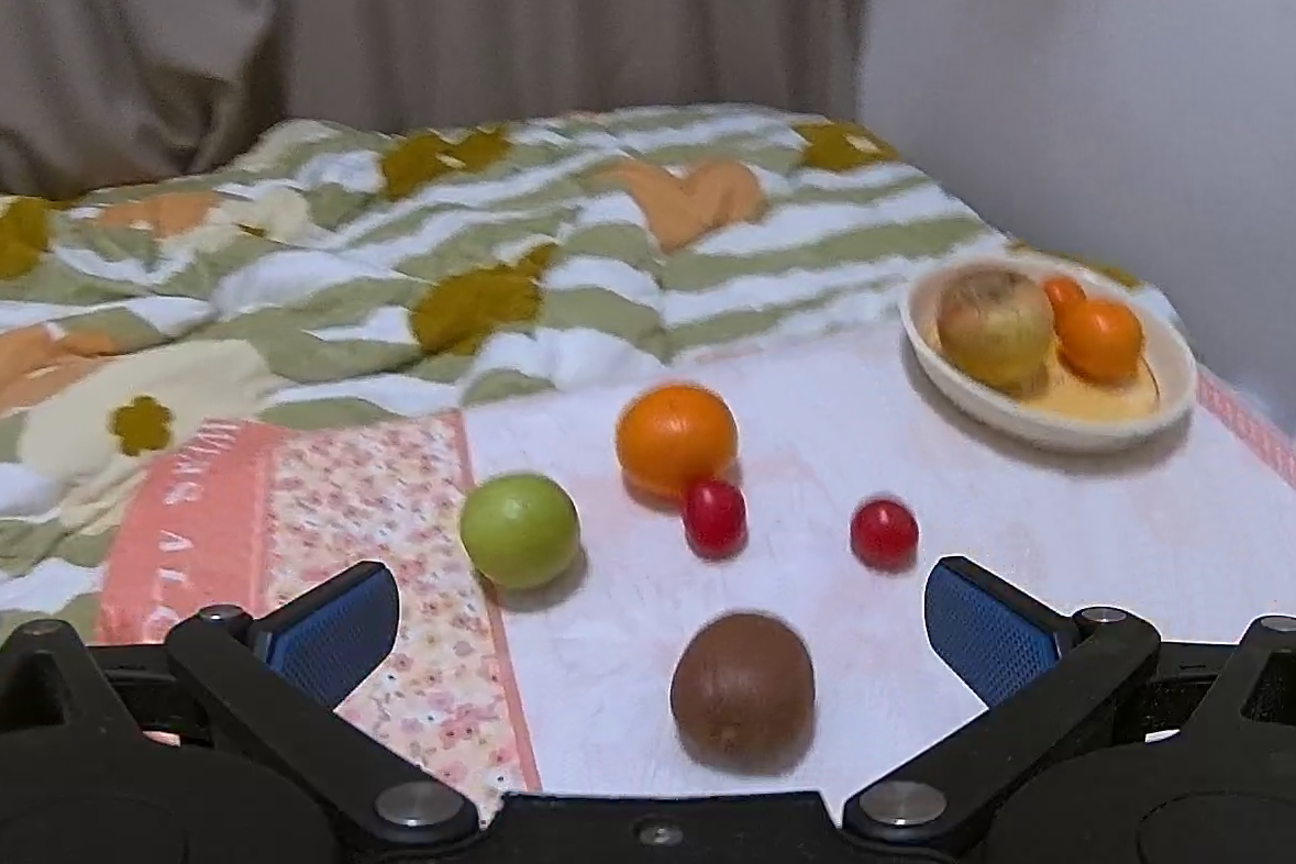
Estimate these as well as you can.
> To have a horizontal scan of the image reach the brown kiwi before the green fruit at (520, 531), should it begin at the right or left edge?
Right.
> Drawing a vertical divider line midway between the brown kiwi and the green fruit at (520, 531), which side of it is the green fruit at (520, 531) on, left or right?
Left.
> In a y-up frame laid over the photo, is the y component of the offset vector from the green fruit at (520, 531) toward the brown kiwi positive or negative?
Negative.
